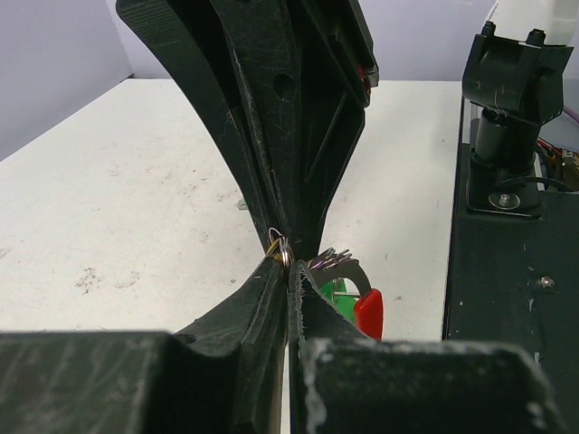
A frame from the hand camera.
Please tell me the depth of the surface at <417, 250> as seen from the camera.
37.8 cm
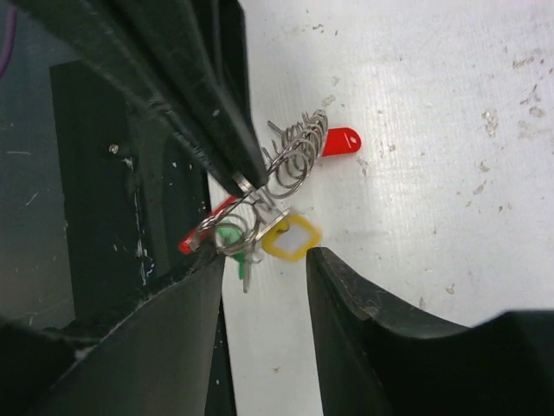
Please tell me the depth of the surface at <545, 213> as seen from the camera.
27.8 cm
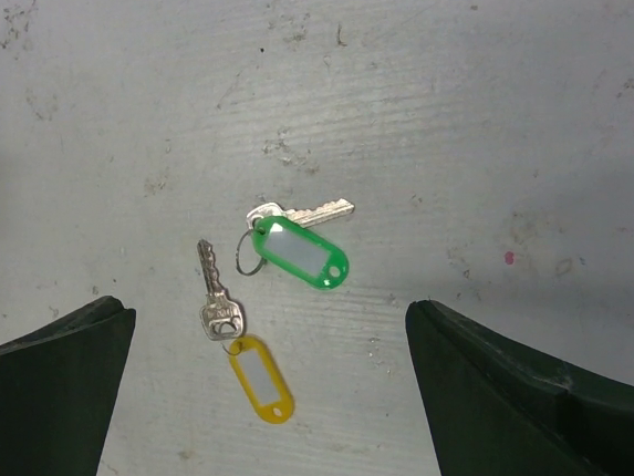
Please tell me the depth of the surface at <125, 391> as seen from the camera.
27.6 cm
